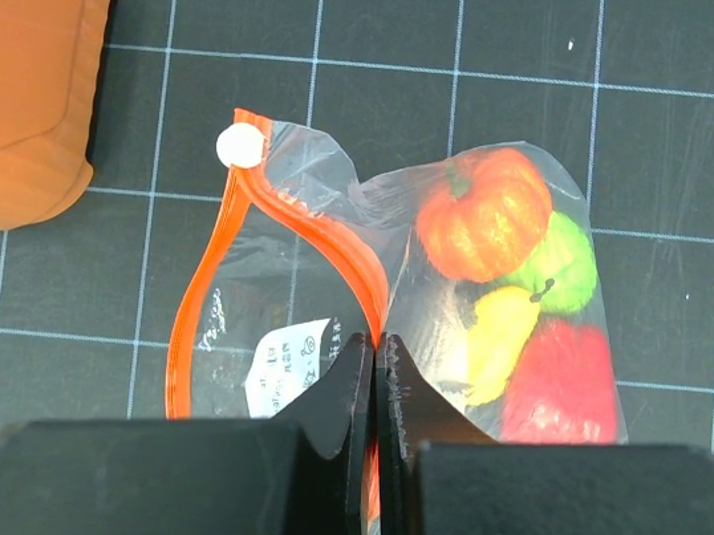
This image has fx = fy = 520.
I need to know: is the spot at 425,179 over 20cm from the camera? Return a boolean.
True
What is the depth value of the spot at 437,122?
38.2cm
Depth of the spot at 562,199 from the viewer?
37.4cm
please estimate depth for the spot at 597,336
36.7cm
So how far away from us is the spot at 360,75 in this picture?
38.8cm
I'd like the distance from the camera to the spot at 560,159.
37.6cm
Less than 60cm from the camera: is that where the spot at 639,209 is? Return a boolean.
True
